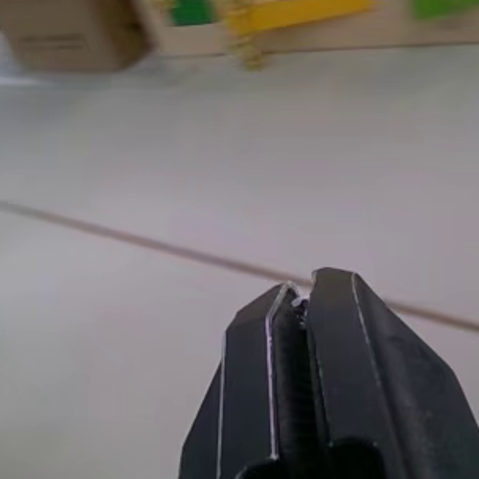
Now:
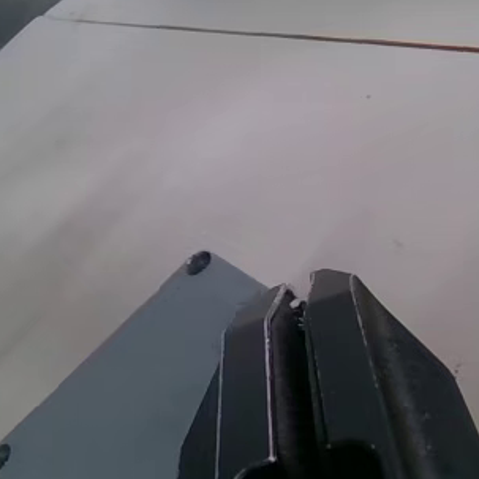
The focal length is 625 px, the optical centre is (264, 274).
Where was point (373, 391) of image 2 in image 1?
on the gripper
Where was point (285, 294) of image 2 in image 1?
on the gripper
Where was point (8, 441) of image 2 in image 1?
out of view
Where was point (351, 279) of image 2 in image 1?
on the gripper
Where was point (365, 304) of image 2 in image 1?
on the gripper
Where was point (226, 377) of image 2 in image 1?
on the gripper
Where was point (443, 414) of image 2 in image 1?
on the gripper
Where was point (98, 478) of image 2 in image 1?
out of view
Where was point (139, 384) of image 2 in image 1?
out of view
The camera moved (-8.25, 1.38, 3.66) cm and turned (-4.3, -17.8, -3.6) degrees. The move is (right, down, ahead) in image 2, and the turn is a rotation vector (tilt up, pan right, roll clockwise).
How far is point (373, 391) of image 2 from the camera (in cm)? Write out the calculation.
Match in image 1: it moves with the camera, so can't triangulate
Depth ≈ 6.5 cm
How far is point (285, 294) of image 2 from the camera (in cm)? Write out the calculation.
Match in image 1: it moves with the camera, so can't triangulate
Depth ≈ 12.3 cm
